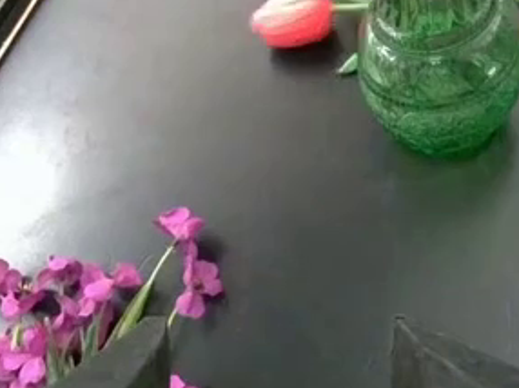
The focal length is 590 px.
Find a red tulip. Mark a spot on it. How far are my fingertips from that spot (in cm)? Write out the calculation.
Where the fingertips would meet: pixel (282, 342), depth ≈ 11.0 cm
Red tulip: pixel (293, 17), depth ≈ 34.7 cm
Ahead = object depth − fingertip depth = 34.7 − 11.0 = 23.7 cm
Right of the fingertips ≈ 2.8 cm
Down from the fingertips ≈ -15.1 cm
Distance = √(ahead² + right² + down²) = √(23.7² + 2.8² + (-15.1)²) = 28.2 cm
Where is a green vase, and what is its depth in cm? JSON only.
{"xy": [443, 71], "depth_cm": 24.2}
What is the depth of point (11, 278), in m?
0.370
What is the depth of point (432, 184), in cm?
29.7
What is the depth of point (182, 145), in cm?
36.9
